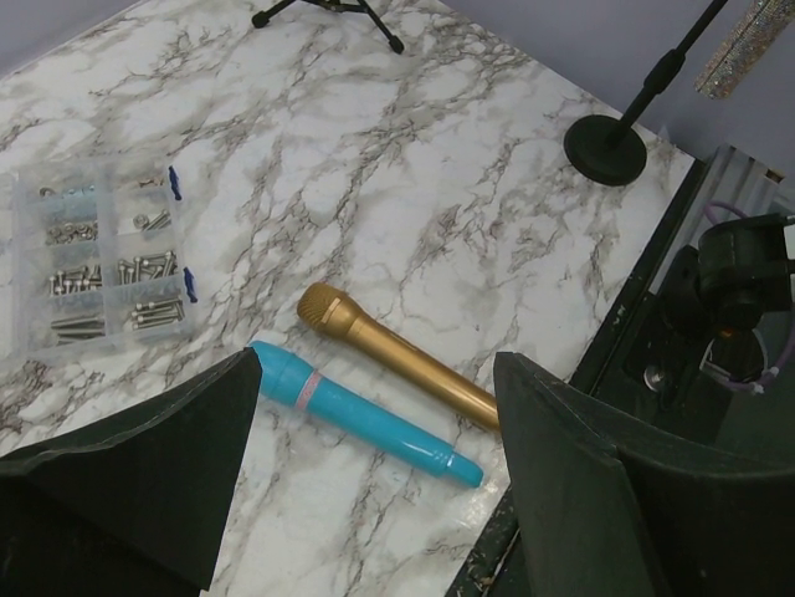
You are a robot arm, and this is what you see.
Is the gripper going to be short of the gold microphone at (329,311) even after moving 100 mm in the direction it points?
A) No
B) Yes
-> B
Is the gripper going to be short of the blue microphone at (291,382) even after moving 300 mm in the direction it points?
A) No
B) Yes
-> A
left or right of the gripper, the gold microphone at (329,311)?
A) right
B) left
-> B
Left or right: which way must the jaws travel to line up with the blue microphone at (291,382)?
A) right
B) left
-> B
